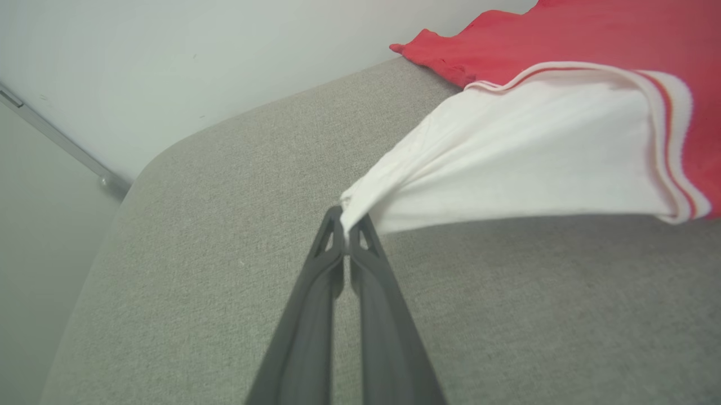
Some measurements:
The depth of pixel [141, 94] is 50.9 centimetres.
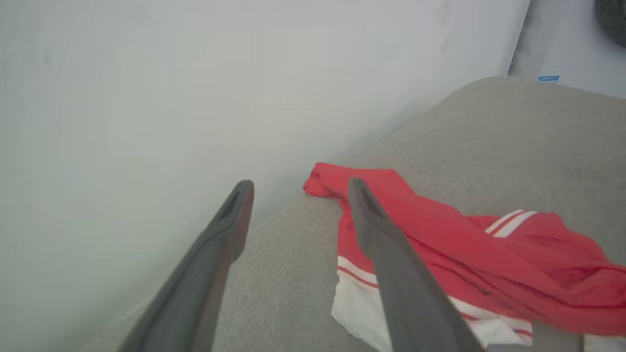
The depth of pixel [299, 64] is 39.0 centimetres.
